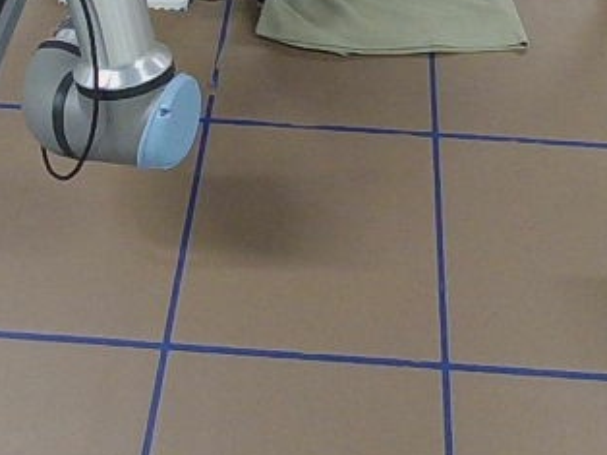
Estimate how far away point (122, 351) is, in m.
1.013
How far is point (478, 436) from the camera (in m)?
0.953
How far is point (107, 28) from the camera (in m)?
0.764
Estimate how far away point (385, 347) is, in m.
1.021
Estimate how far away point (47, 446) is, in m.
0.944
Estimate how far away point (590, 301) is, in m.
1.062
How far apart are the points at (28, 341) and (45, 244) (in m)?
0.157
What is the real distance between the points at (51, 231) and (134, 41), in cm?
47.1
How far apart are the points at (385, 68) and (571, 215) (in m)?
0.417
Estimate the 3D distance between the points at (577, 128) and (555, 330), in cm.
38.1
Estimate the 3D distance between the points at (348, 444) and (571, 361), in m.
0.337
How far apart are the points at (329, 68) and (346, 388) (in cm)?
58.4
